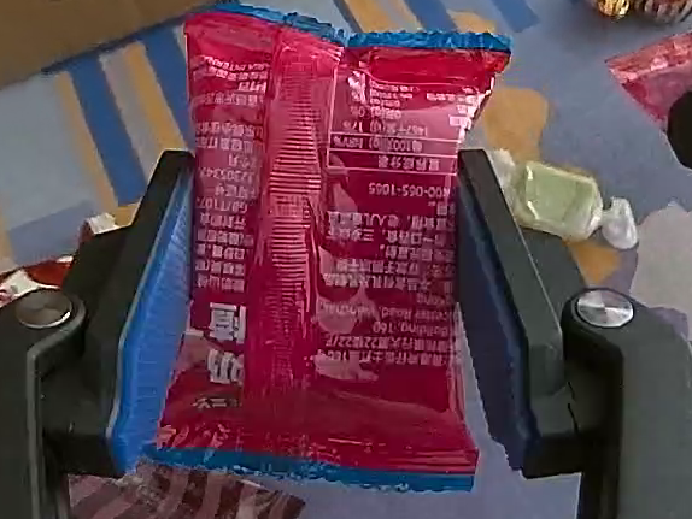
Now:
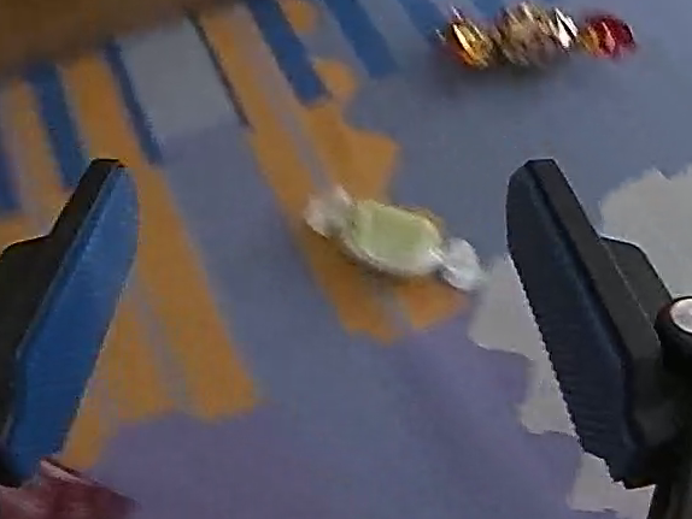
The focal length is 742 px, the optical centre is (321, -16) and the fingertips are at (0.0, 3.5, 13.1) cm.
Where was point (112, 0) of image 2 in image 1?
out of view
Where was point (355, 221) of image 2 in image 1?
[519, 183]
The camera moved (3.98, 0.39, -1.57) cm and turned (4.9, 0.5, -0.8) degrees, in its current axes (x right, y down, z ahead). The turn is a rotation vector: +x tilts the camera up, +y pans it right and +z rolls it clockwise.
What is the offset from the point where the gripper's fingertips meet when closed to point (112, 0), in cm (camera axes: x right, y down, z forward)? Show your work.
Match in image 1: out of view, so can't triangulate
Depth by eye ~ 21.8 cm
Right of the camera ~ -6.3 cm
Down from the camera ~ 0.5 cm
Offset = (right, down, depth) - fingertips = (-6.3, 0.5, 21.8) - (0.0, 3.5, 13.1) = (-6.3, -3.0, 8.7) cm
If I closed now, would that point be between the fingertips? no
